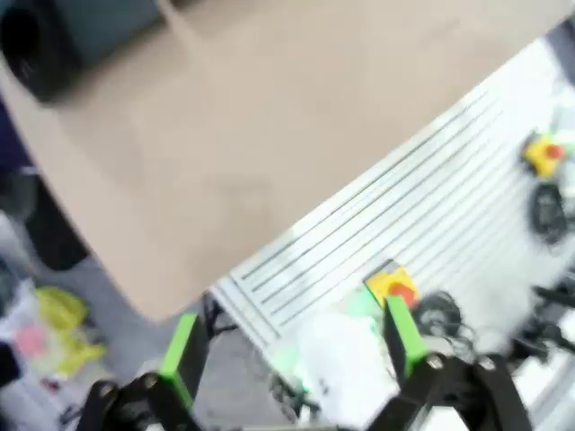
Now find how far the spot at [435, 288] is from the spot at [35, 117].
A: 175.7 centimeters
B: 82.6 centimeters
B: 82.6 centimeters
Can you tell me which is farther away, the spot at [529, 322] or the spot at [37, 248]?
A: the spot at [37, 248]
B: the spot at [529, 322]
A: the spot at [37, 248]
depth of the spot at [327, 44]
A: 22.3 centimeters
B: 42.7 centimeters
B: 42.7 centimeters
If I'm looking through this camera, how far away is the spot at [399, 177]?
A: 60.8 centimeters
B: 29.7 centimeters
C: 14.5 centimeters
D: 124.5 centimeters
A: 60.8 centimeters
